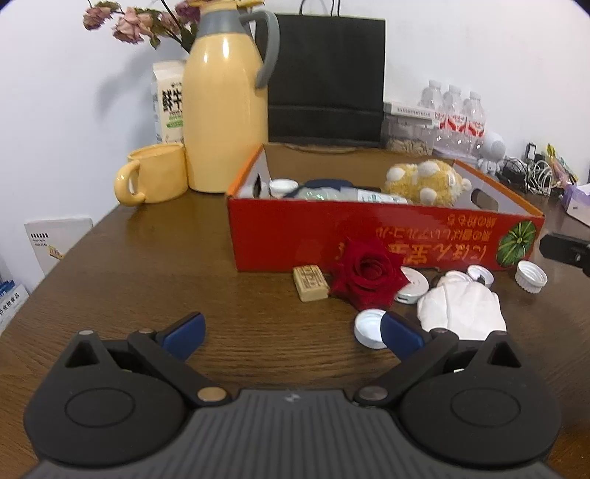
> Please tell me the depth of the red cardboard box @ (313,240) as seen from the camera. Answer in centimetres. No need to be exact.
about 22 centimetres
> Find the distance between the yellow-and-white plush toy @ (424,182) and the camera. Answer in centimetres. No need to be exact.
about 27 centimetres
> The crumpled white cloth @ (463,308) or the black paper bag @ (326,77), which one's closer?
the crumpled white cloth
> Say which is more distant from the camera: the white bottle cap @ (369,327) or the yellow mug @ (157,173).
the yellow mug
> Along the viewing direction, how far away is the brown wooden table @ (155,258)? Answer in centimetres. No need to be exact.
about 26 centimetres
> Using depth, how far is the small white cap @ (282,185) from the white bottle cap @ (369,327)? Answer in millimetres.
about 266 millimetres
